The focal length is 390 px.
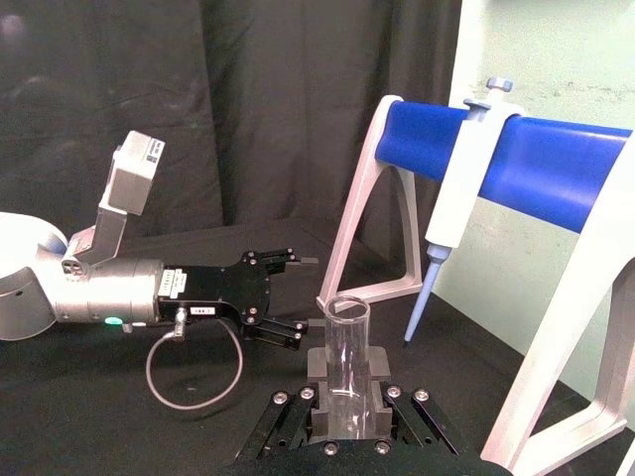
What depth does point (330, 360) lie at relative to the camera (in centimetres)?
14.6

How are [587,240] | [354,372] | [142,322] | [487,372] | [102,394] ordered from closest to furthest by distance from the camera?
[354,372] → [587,240] → [142,322] → [102,394] → [487,372]

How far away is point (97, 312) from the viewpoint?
0.320m

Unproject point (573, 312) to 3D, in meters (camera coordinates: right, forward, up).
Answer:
(0.163, 0.246, -0.047)

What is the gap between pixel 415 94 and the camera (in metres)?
0.791

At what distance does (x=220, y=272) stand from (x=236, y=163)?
1.449ft

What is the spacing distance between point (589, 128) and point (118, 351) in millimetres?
487

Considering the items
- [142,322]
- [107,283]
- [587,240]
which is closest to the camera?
[587,240]

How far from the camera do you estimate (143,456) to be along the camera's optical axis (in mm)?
320

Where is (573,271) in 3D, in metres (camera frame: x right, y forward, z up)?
(0.164, 0.247, -0.021)

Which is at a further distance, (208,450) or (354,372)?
(208,450)

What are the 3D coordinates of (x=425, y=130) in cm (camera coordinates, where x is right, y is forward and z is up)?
(11.0, 39.4, 11.0)

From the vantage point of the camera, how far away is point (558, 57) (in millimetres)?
636

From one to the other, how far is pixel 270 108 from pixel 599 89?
54.0 cm

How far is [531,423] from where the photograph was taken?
0.275 metres

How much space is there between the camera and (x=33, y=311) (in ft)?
1.035

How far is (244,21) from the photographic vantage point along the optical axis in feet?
2.173

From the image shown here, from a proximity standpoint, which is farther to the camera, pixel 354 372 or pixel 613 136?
pixel 613 136

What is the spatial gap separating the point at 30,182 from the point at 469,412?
2.338 feet

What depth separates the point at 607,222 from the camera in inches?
9.10

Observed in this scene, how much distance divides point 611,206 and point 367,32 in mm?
632

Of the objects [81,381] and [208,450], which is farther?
[81,381]

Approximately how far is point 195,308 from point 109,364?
16.0 centimetres
